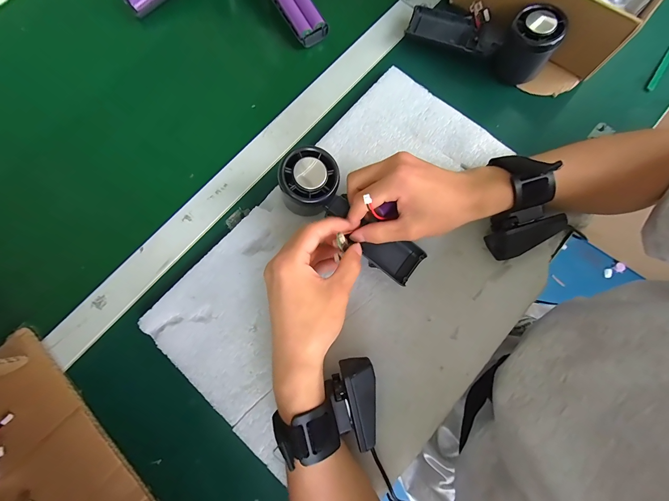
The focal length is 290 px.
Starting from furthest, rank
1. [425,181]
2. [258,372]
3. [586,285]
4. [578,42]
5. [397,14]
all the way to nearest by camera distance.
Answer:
[586,285], [397,14], [578,42], [258,372], [425,181]

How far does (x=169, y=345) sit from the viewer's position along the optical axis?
0.289 m

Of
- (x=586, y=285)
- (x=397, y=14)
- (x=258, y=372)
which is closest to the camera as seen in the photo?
(x=258, y=372)

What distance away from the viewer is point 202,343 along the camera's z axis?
0.947 feet

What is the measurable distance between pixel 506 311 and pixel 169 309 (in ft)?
1.105

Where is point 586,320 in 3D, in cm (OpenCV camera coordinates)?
(22.9, 6.4, 26.7)

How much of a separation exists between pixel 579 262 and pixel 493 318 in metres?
1.038

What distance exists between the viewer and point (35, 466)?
27.3cm

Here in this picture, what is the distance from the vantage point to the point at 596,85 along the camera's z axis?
0.352 meters

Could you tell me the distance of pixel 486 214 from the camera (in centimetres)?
26.0

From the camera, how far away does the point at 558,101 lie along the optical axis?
1.157 feet

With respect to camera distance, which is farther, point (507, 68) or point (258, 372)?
point (507, 68)

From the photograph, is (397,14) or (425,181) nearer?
(425,181)

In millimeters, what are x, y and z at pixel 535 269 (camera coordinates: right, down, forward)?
(205, 19, 300)

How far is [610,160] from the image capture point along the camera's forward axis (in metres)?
0.260

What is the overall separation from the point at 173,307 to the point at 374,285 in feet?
0.669

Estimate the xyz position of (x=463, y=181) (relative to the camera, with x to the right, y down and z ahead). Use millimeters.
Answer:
(113, -60, 259)

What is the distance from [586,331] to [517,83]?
28.8 centimetres

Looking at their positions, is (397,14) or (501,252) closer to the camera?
(501,252)

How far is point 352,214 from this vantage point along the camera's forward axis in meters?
0.275

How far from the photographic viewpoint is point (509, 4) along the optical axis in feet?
1.097

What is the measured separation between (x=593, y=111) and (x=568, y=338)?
0.925ft

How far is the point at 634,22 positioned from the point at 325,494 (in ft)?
1.636
